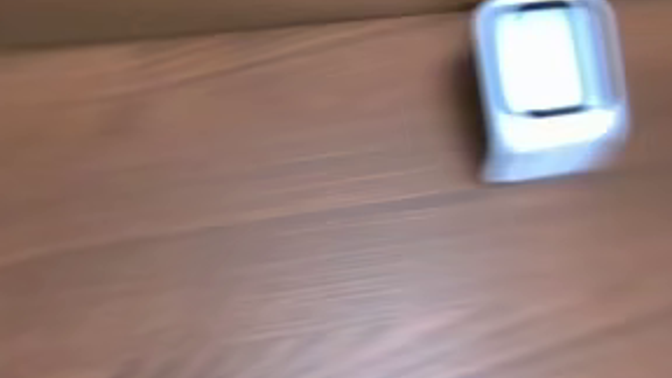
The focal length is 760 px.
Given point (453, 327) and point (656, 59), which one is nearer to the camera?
point (453, 327)

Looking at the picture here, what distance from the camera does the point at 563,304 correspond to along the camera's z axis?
0.564 metres

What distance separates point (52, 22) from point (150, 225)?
0.189 metres

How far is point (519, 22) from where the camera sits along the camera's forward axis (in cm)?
55.4

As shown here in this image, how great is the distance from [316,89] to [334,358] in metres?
0.216

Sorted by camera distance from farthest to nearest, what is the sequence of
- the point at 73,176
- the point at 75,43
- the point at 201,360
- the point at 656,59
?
the point at 656,59 → the point at 75,43 → the point at 73,176 → the point at 201,360

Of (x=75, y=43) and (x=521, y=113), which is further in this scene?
(x=75, y=43)

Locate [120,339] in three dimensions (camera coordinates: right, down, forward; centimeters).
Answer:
(-14.9, 10.4, 51.8)

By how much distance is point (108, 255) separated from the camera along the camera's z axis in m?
0.541

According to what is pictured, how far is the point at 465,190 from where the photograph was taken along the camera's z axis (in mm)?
593

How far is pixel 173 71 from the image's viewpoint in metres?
0.607

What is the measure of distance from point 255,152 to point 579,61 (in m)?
0.251

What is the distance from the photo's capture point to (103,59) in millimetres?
605

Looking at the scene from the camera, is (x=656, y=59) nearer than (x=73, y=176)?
No

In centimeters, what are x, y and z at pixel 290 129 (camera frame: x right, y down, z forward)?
(-3.6, -4.7, 59.8)

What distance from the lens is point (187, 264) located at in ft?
1.788

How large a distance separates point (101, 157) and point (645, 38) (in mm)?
474

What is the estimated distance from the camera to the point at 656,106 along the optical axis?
64.5 centimetres

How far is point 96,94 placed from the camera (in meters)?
0.592

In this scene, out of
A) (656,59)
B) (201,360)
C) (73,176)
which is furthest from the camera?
(656,59)

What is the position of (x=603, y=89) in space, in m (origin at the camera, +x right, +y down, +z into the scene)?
(0.197, -0.073, 0.561)

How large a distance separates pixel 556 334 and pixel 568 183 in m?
0.125

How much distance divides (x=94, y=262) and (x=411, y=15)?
0.334m
